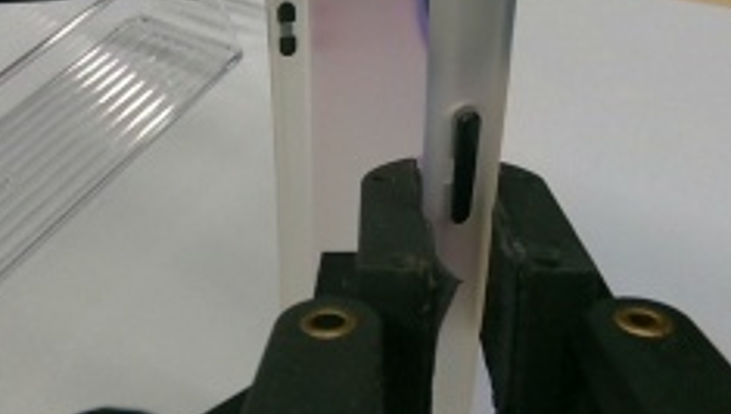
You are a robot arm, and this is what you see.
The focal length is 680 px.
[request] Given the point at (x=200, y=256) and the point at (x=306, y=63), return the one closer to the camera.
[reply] That would be the point at (x=306, y=63).
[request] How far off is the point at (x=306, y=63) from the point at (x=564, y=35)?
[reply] Roughly 234 mm in a straight line.
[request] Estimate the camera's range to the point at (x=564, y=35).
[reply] The point at (x=564, y=35) sits about 323 mm away.
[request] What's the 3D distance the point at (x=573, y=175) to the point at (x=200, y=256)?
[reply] It's about 154 mm.
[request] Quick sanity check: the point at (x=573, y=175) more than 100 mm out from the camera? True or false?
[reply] True
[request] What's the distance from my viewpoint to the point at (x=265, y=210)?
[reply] Close to 287 mm.
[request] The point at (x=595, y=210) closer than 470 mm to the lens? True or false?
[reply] True
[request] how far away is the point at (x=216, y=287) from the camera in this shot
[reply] That's 266 mm.
